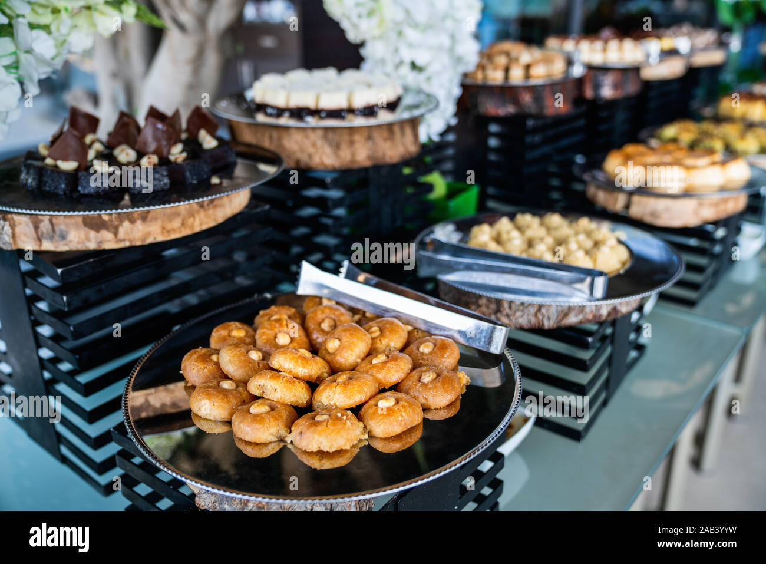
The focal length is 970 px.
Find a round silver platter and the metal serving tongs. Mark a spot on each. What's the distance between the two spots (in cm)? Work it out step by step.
Round silver platter: pixel (285, 467), depth ≈ 79.1 cm
Metal serving tongs: pixel (403, 305), depth ≈ 98.9 cm
Gap across the image ≈ 16.2 cm
Depth gap = 98.9 - 79.1 = 19.8 cm
Straight-line distance = √(gap across the image² + depth gap²) = √(16.2² + 19.8²) = 25.6 cm
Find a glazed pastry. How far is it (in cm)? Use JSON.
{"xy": [327, 431], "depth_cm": 80.2}
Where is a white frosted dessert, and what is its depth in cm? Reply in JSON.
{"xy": [324, 94], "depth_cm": 123.7}
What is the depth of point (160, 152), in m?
1.079
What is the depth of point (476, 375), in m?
0.916
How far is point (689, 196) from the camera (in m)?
1.495
